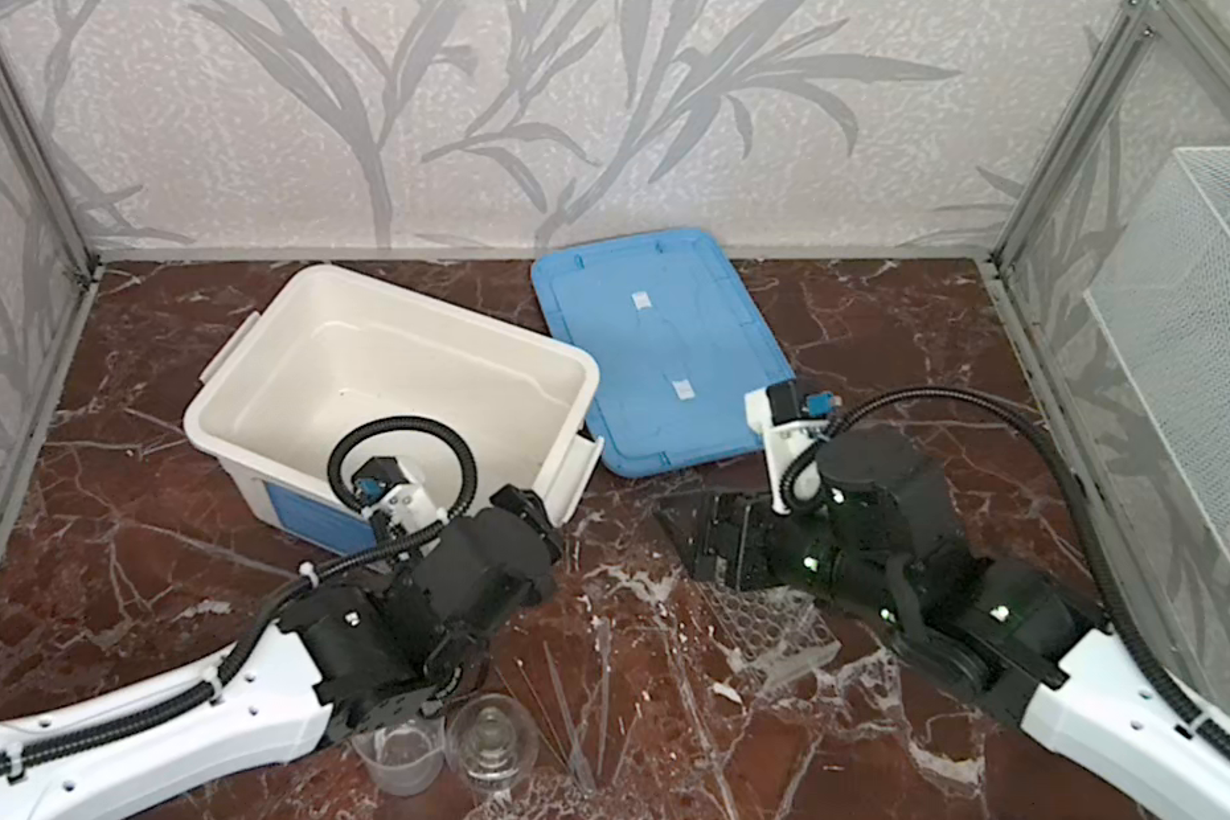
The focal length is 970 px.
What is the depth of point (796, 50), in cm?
106.6
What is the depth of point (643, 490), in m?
1.027
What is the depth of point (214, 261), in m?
1.242
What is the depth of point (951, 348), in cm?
115.3
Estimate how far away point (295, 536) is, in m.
0.976
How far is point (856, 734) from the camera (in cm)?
86.5
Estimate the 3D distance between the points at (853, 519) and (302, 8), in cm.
75.8
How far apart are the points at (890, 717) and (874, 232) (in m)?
0.640
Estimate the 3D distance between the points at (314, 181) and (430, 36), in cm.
25.2
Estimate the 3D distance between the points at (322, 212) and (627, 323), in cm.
41.0
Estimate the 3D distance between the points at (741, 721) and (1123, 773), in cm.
40.6
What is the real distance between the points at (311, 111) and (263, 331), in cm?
30.9
